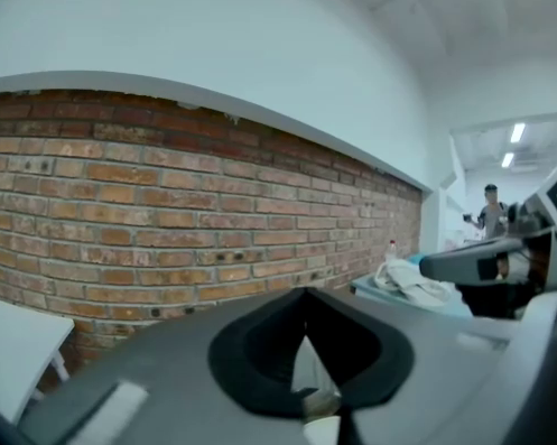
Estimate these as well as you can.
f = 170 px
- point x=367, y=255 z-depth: 0.946 metres
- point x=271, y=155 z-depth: 0.599 metres
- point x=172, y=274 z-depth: 0.481 metres
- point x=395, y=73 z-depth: 0.830 metres
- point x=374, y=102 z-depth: 0.682 metres
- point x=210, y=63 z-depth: 0.337 metres
